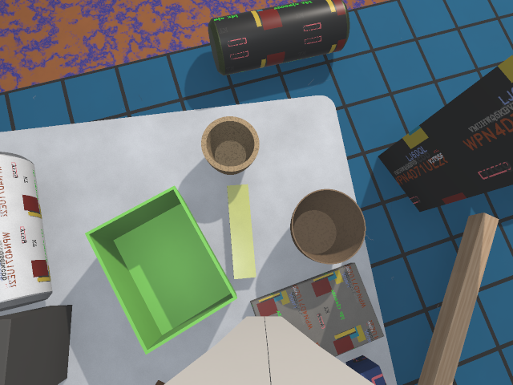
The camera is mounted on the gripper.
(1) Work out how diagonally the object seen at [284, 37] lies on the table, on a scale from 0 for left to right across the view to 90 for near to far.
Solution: 16°
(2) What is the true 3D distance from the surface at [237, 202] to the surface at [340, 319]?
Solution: 14.0 centimeters
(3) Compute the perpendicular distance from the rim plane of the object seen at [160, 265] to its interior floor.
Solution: 5.8 centimeters
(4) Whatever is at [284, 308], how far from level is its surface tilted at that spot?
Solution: 0°
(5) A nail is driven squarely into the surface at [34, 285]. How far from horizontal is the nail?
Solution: 24°
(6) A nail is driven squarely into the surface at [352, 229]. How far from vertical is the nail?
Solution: 79°
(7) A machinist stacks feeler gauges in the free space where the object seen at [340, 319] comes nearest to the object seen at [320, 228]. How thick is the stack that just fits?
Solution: 1.4 centimeters
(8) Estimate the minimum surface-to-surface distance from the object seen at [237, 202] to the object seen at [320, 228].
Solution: 3.6 centimeters
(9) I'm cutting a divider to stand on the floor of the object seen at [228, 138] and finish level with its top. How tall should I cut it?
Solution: 3.4 centimeters
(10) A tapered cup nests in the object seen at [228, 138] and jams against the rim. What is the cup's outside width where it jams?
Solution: 4.3 centimeters
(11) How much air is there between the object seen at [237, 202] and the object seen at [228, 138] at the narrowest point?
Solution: 1.0 centimeters
